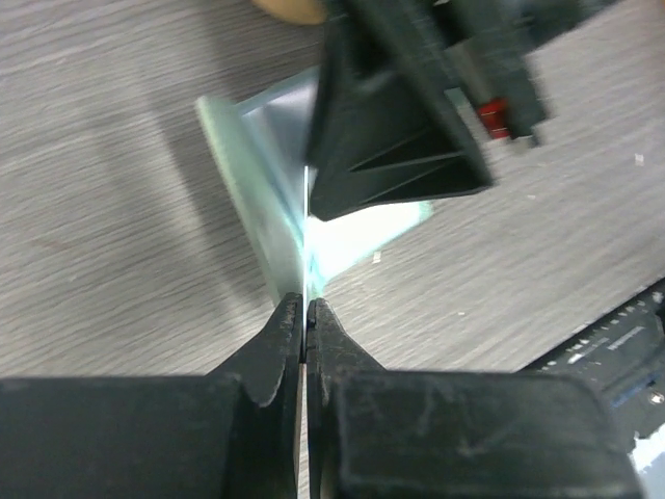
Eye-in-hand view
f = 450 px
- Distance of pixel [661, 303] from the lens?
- I'd estimate 366 mm.
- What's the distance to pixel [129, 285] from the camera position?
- It's about 208 mm away.
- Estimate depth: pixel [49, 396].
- I'd say 32 mm.
